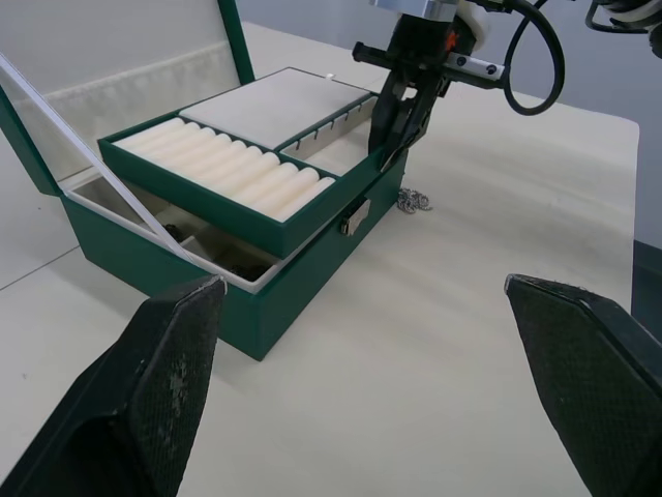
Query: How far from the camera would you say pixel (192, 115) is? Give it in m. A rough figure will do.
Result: It's about 0.30 metres away.
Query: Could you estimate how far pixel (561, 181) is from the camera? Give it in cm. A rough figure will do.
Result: Pixel (561, 181) sits about 46 centimetres away.
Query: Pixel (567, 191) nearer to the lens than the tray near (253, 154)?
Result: No
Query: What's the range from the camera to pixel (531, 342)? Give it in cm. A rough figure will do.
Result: Estimated at 9 centimetres.
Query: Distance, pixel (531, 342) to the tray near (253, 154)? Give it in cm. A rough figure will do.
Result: My estimate is 22 centimetres.
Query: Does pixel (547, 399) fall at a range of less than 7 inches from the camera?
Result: Yes
